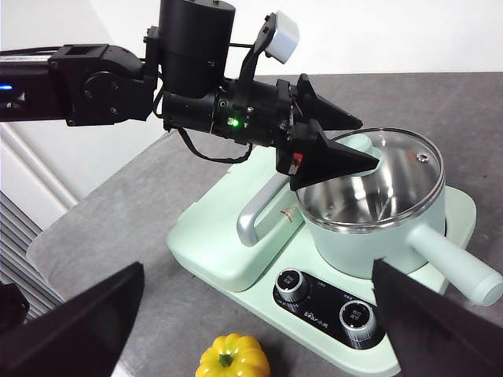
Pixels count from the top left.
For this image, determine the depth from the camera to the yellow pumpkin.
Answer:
About 38.9 cm
